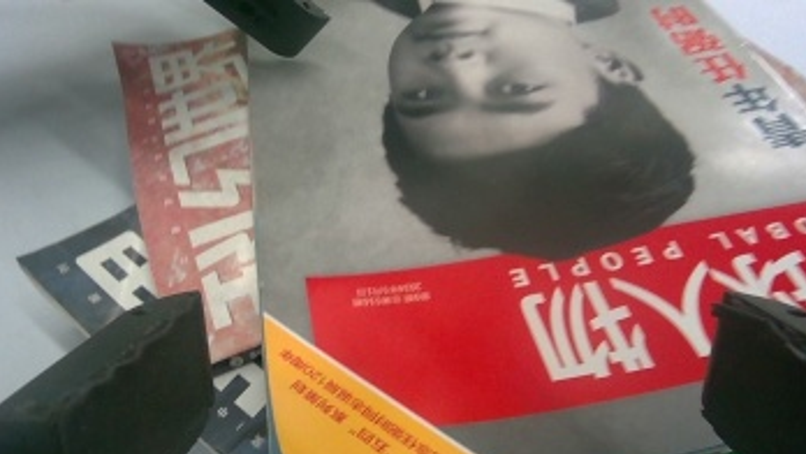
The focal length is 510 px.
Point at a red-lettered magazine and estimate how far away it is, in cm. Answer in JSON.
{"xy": [186, 174], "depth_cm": 17.5}
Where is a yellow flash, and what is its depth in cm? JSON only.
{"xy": [364, 431], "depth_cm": 11.2}
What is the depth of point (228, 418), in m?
0.132
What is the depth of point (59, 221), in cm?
19.9
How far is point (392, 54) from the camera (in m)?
0.212
